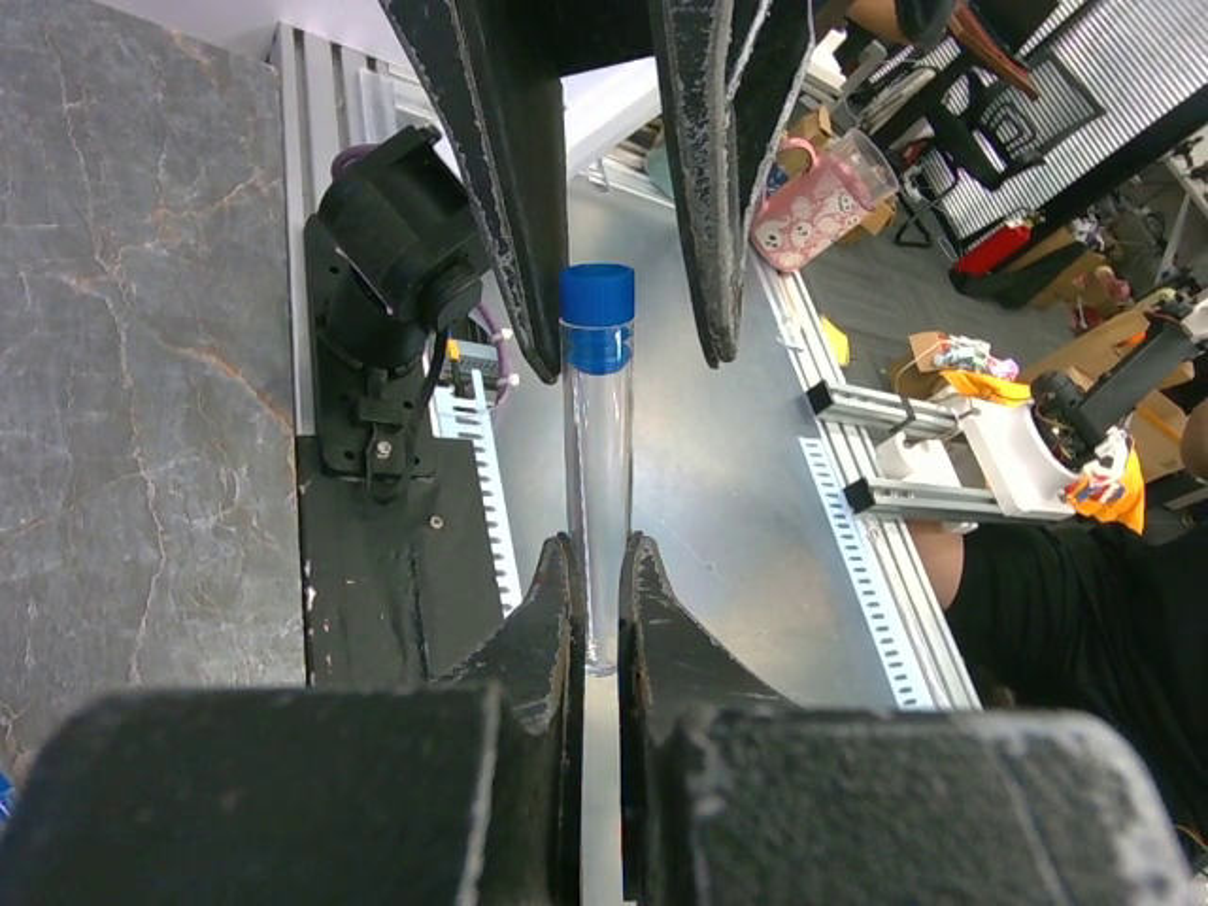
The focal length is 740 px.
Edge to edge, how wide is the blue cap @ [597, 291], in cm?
Best guess: 1.2 cm.
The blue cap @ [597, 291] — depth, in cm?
Estimated at 11.9 cm.
